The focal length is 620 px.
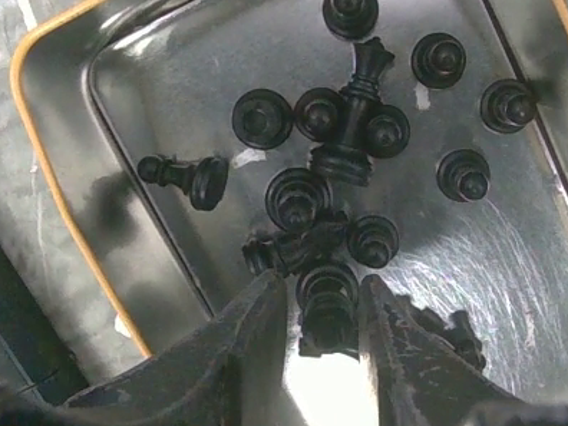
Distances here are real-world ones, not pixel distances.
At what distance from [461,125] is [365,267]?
52 millimetres

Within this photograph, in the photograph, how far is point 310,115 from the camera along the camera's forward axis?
169mm

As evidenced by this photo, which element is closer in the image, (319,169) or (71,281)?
(319,169)

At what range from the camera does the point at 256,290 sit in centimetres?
13.0

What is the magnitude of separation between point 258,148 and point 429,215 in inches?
2.17

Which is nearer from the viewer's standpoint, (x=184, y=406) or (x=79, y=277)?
(x=184, y=406)

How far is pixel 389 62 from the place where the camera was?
172 millimetres

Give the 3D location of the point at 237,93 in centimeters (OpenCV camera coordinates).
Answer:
(-1.3, -3.5, 18.3)

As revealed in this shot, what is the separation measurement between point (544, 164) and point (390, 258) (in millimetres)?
55

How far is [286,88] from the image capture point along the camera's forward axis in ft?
0.595

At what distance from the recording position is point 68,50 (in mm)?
157

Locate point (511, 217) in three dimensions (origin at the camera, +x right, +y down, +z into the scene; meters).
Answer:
(0.070, 0.001, 0.184)

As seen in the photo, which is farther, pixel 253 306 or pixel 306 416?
pixel 306 416

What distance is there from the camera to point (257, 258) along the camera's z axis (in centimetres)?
18.0

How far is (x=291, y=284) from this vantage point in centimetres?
19.0

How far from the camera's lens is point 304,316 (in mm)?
180

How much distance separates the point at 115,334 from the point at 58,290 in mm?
22
